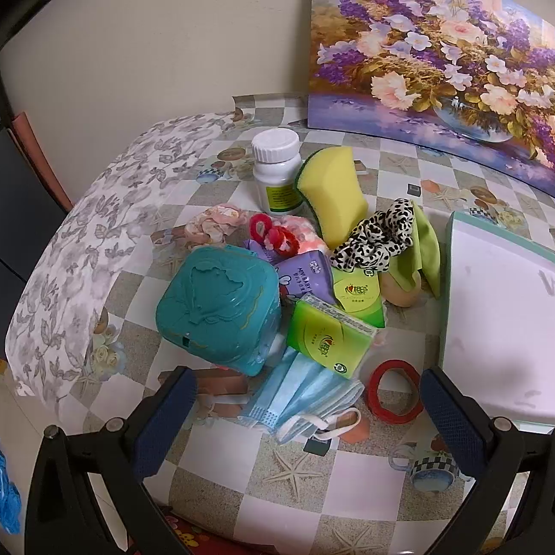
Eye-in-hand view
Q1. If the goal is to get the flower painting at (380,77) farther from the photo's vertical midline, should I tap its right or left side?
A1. left

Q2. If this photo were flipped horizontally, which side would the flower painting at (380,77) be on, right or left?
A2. left

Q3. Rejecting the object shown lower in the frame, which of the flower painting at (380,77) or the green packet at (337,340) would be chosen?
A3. the flower painting

